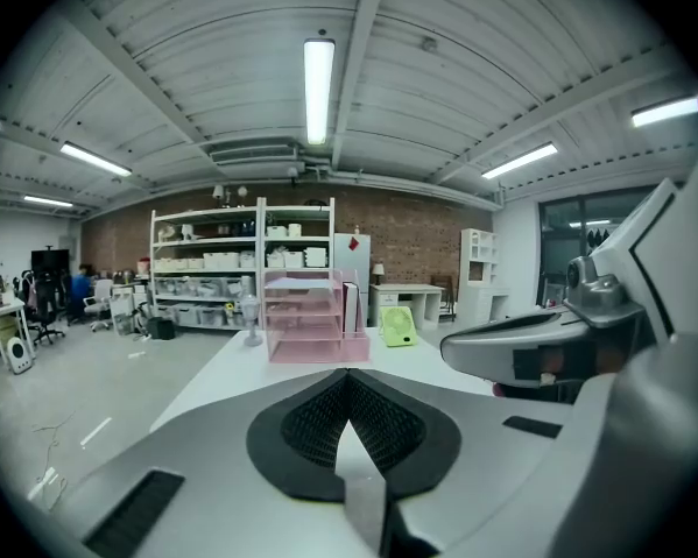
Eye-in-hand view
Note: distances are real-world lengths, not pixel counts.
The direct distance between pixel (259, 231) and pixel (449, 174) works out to 314 centimeters.
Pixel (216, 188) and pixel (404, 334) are 298 centimeters apart.
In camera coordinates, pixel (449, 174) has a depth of 252 centimeters.
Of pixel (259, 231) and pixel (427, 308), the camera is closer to pixel (259, 231).
